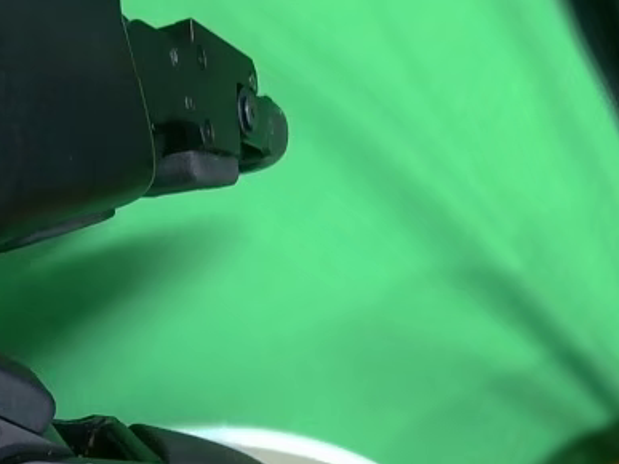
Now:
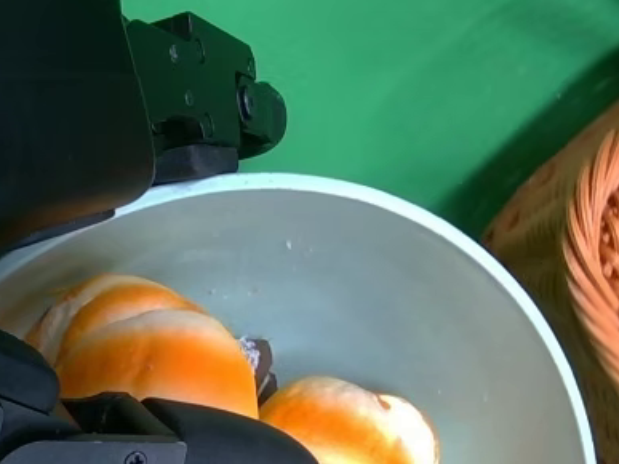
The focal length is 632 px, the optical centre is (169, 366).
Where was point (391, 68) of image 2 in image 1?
[397, 414]
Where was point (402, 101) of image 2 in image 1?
[405, 445]
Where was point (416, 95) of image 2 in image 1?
[418, 442]
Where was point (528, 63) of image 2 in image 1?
[516, 431]
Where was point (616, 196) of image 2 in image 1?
out of view
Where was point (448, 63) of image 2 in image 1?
[448, 419]
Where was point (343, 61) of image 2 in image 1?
[356, 401]
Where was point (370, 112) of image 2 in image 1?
[375, 450]
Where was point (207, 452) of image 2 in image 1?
moved
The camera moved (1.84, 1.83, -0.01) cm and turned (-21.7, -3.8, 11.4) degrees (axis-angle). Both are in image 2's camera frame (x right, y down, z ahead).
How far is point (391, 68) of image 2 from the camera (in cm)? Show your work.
In image 1: (397, 414)
Lens distortion: small
Corrected for the turn = (397, 414) rotated by (21.7, 3.8, -11.4) degrees = (441, 112)
Disparity in x = 441 - 391 = 50 px
Pixels from centre = 441 - 169 = 272 px
Depth = (focal length * move right - pixels from centre * move ahead) / disparity = (632 * 1.84 - 272 * (-0.01)) / 50 = (1162.88 - (-2.72)) / 50 = 1165.6 / 50 = 23.3 cm
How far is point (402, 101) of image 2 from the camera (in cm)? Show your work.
In image 1: (405, 445)
Lens distortion: small
Corrected for the turn = (405, 445) rotated by (21.7, 3.8, -11.4) degrees = (452, 145)
Disparity in x = 452 - 402 = 50 px
Pixels from centre = 452 - 169 = 283 px
Depth = (focal length * move right - pixels from centre * move ahead) / disparity = (632 * 1.84 - 283 * (-0.01)) / 50 = (1162.88 - (-2.83)) / 50 = 1165.71 / 50 = 23.3 cm
